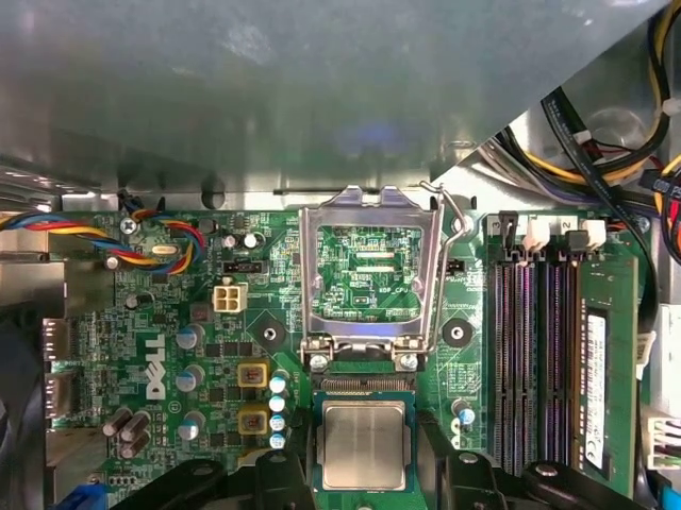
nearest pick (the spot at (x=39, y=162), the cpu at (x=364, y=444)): the spot at (x=39, y=162)
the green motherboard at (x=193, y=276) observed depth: 169mm
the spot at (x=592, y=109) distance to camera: 180mm
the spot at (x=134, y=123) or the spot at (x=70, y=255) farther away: the spot at (x=70, y=255)
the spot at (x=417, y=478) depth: 144mm
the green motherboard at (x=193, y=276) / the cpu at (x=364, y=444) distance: 93mm
